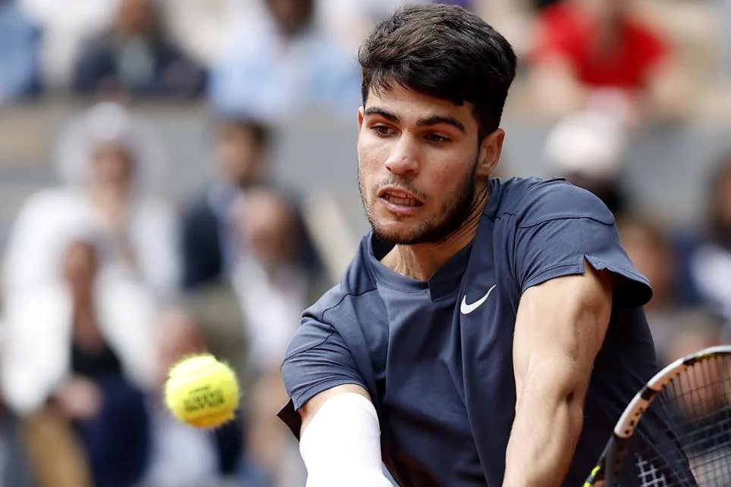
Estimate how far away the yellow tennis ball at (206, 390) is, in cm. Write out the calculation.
Edge pixels: (163, 392), (240, 391)
Actual size ≈ 22.6 cm
Size in pixels = √((240 - 163)² + (392 - 391)²) = 77 px
Focal length ≈ 3310 px
Distance from the camera = focal length · actual size / size in pixels = 3310 · 22.6 / 77 = 971.5 cm
